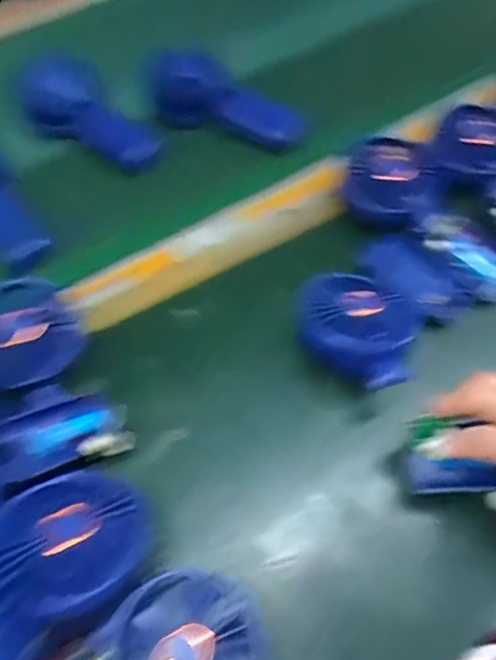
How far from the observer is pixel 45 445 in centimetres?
35.3

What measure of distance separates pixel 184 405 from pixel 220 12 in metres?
0.90

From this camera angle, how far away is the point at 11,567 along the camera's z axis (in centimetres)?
28.1

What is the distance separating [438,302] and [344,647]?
0.890ft

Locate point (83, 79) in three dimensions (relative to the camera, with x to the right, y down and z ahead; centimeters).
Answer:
(-17.9, -27.3, 57.5)

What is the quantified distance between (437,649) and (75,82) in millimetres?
620

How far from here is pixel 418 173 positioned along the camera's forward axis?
0.45 m

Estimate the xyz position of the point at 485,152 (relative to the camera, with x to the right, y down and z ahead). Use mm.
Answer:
(214, -160, 462)

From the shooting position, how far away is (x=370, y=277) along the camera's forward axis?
445 millimetres

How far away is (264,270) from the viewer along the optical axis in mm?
437

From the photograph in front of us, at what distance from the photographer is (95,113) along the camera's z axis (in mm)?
566

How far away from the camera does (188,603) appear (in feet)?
1.08

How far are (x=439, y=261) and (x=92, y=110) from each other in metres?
0.40

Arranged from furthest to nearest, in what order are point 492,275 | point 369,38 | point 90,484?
point 369,38, point 492,275, point 90,484

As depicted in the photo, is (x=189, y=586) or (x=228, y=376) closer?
(x=189, y=586)

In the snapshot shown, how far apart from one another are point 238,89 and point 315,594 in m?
0.48

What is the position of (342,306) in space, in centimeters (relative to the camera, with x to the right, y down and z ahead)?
(6.8, -1.7, 37.4)

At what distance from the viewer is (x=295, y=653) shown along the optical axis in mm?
334

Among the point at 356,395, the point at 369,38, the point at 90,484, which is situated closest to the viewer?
the point at 90,484

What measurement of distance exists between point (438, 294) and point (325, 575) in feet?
0.79

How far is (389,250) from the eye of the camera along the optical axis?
0.45 metres

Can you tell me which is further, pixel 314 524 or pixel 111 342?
pixel 111 342
